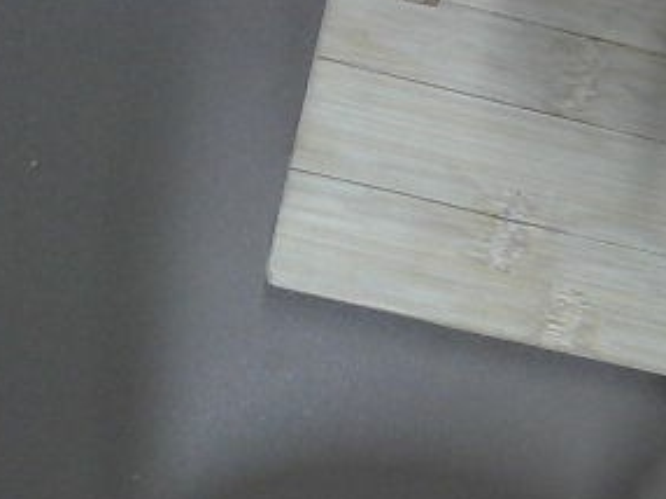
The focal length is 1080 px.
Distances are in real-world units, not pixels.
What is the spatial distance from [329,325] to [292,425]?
0.033 m

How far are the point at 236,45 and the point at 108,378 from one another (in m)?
0.105

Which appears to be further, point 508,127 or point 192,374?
point 192,374

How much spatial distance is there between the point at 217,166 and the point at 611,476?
151 mm

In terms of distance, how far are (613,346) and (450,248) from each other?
55mm

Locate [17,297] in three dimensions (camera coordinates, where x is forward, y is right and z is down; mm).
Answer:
(318, -92, 14)

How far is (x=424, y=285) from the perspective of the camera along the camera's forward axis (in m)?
0.300

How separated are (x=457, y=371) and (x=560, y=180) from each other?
6.7 cm

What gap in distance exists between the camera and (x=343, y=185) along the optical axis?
0.967 feet

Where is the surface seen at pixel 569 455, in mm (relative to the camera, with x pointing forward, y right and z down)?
(326, 72, 63)

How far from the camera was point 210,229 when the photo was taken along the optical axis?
12.33 inches

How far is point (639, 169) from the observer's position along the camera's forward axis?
29.3 centimetres

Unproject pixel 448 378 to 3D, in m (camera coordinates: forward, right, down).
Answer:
(0.321, 0.035, 0.039)

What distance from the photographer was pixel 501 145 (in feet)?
0.957

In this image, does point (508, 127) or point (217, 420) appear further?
point (217, 420)

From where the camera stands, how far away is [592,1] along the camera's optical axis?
0.932ft

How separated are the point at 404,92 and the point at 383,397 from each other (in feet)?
0.305

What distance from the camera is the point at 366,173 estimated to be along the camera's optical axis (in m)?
0.294

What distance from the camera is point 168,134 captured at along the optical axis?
1.011ft

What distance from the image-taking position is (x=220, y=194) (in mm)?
311
